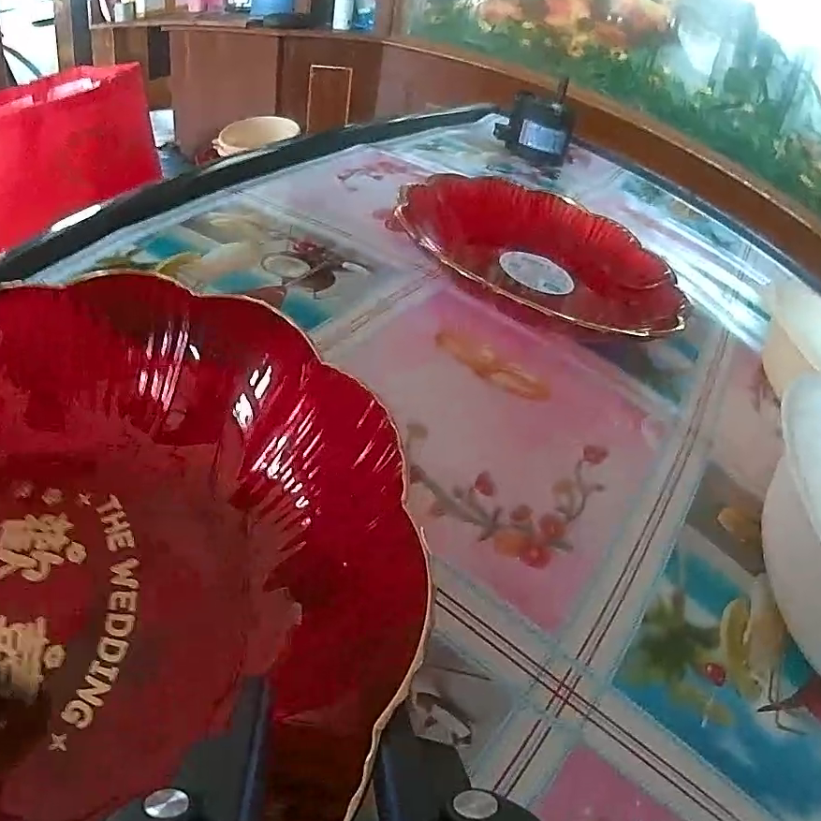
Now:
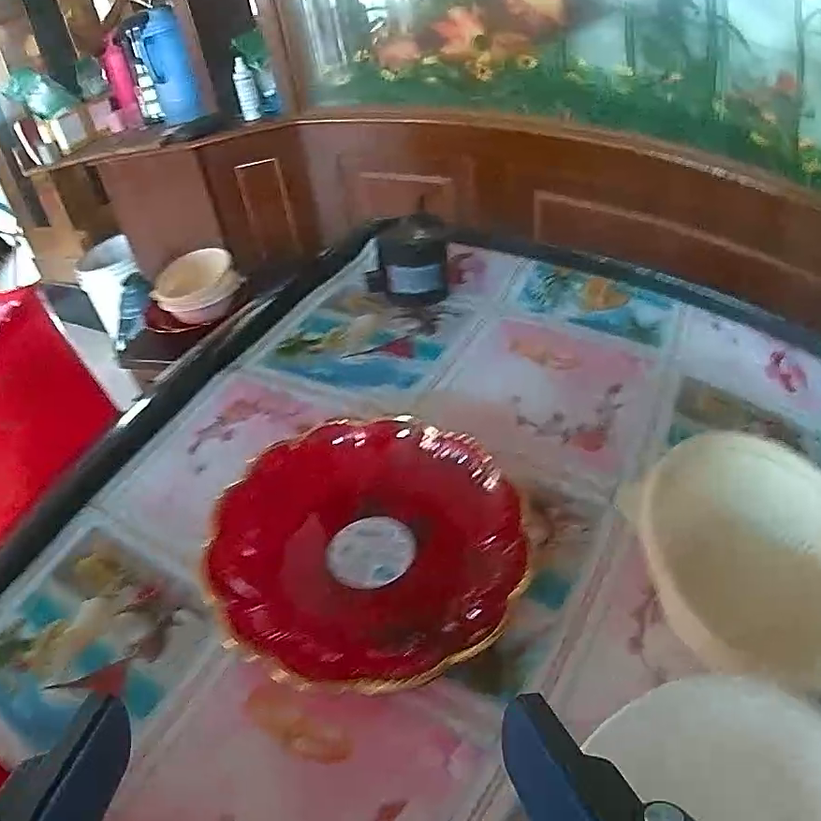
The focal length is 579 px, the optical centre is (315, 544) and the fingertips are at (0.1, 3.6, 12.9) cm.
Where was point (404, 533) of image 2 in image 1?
[562, 271]
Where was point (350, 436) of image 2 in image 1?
[518, 190]
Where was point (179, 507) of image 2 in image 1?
[332, 206]
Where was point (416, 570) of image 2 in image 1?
[579, 293]
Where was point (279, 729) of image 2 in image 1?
[472, 363]
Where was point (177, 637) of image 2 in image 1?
[343, 280]
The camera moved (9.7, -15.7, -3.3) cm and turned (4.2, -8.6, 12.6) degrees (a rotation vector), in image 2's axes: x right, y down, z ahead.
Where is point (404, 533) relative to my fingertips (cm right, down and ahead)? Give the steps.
Match in image 1: (562, 271)
Lens distortion: too large to triangulate
Depth by eye ~ 29.8 cm
Right of the camera = (x - centre x) * depth / focal length = (404 - 315) * 29.8 / 579 = 4.6 cm
Down from the camera = (y - centre y) * depth / focal length = (533 - 544) * 29.8 / 579 = -0.6 cm
From the fingertips = (right, down, depth) - fingertips = (4.6, -0.6, 29.8) - (0.1, 3.6, 12.9) = (4.5, -4.2, 16.9) cm
If I closed now, would that point be between the fingertips? no
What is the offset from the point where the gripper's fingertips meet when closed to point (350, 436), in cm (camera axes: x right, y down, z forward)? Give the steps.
Match in image 1: (518, 190)
Lens distortion: too large to triangulate
Depth by eye ~ 31.7 cm
Right of the camera = (x - centre x) * depth / focal length = (350 - 315) * 31.7 / 579 = 1.9 cm
Down from the camera = (y - centre y) * depth / focal length = (436 - 544) * 31.7 / 579 = -5.9 cm
From the fingertips = (right, down, depth) - fingertips = (1.9, -5.9, 31.7) - (0.1, 3.6, 12.9) = (1.8, -9.5, 18.8) cm
If I closed now, would that point be between the fingertips? no
